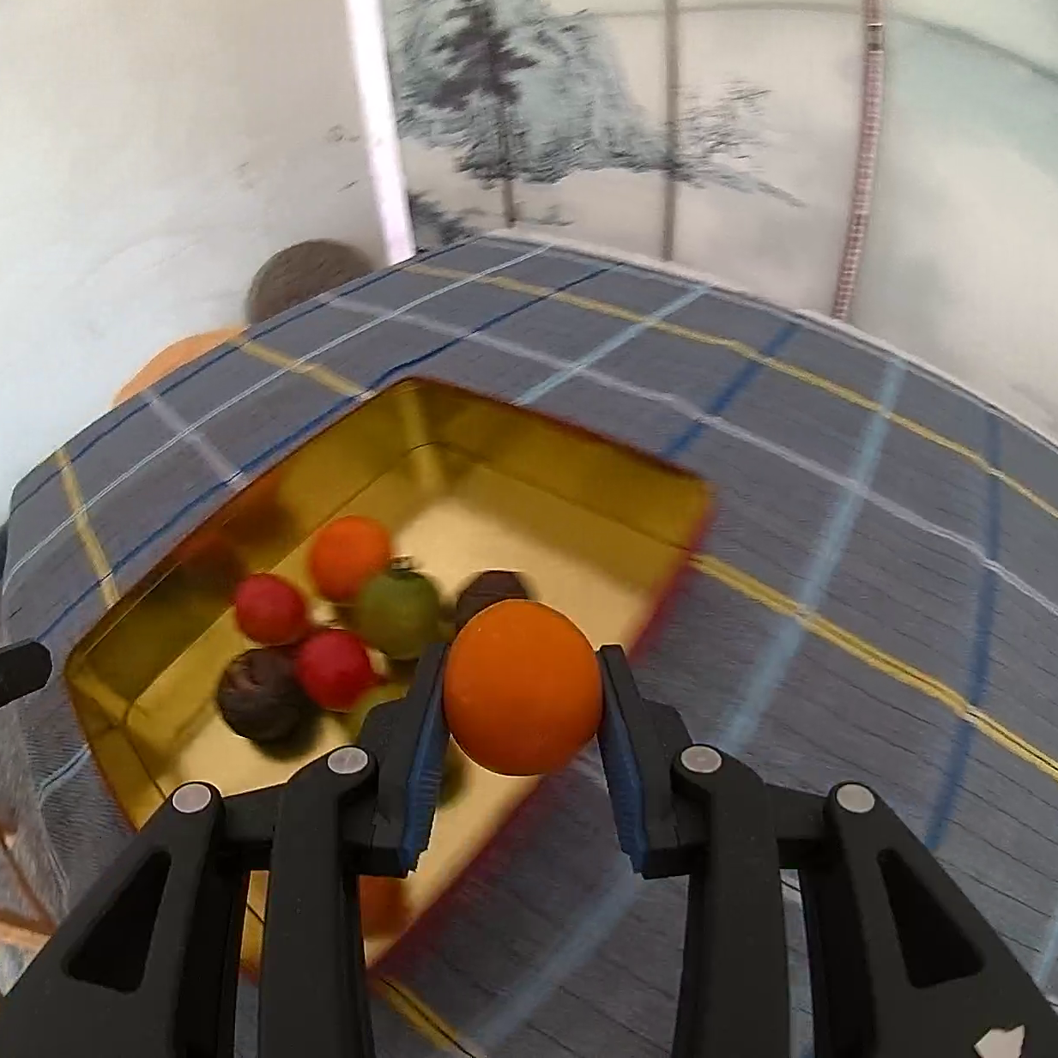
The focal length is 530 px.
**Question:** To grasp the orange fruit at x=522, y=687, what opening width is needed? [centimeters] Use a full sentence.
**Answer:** The width across the orange fruit at x=522, y=687 works out to 3.1 centimeters.

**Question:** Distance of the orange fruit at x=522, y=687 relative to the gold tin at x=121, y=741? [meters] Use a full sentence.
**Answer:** A string stretched from the gold tin at x=121, y=741 to the orange fruit at x=522, y=687 would measure 0.199 meters.

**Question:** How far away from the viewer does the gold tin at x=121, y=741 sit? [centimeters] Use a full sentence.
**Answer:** Seen from the camera, the gold tin at x=121, y=741 lies at a depth of 16.7 centimeters.

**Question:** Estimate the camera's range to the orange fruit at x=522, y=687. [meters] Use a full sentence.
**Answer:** From the viewpoint of this photo, the orange fruit at x=522, y=687 is 0.097 meters away.

